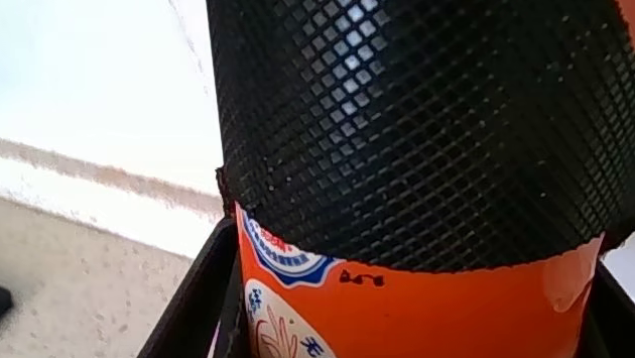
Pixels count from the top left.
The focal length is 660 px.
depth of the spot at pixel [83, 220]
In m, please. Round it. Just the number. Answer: 0.38
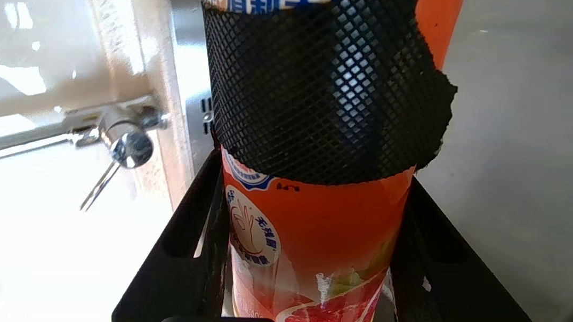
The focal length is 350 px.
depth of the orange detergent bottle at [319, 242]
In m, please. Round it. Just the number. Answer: 0.09
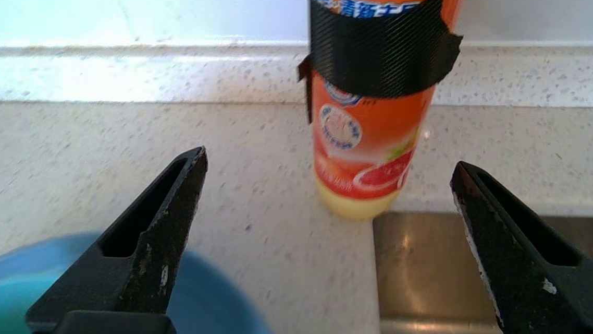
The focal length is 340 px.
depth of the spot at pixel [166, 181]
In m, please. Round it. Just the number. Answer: 0.11
